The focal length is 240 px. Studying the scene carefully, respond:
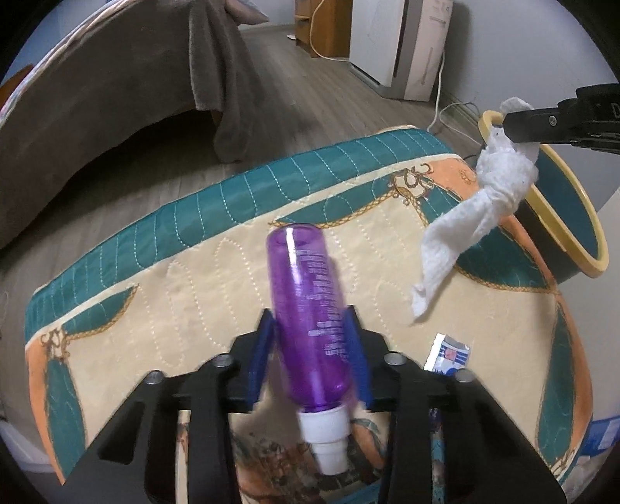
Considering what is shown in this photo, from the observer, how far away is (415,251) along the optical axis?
0.144 m

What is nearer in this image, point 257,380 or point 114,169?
point 257,380

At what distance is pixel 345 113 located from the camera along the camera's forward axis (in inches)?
25.78

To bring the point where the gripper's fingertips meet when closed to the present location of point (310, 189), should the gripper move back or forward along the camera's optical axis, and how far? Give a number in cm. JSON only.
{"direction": "forward", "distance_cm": 2.7}

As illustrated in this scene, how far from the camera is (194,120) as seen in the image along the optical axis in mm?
650

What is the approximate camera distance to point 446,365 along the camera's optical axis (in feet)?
0.335

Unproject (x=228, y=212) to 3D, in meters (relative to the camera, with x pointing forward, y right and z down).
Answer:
(0.149, -0.054, -0.028)

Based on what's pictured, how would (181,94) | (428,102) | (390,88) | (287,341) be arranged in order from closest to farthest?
(287,341) → (181,94) → (390,88) → (428,102)

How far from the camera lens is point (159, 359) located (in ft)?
0.370

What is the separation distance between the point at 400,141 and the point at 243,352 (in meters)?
0.203

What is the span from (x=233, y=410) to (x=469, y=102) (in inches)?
40.94

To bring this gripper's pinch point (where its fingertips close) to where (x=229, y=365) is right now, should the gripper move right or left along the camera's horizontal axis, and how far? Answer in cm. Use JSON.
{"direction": "left", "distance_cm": 2.8}

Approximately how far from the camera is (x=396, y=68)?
0.616m

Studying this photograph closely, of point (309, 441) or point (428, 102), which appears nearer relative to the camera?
point (309, 441)

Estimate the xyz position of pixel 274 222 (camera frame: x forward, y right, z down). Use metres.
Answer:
(0.150, -0.023, -0.021)

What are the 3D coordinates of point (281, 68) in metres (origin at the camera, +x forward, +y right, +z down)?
(0.907, -0.145, -0.927)

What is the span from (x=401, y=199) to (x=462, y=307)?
3.38 inches

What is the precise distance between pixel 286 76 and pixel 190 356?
1118 mm

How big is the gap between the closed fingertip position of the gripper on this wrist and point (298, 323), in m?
0.029

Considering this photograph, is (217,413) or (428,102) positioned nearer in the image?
(217,413)

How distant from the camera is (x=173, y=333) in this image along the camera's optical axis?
0.120 m

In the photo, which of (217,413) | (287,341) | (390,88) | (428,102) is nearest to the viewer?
(217,413)

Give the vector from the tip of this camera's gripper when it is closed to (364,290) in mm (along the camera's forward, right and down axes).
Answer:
(4, 31, -15)

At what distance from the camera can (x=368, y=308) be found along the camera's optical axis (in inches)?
5.14

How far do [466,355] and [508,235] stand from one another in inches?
4.48

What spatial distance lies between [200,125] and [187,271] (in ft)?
2.335

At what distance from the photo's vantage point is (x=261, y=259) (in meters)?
0.141
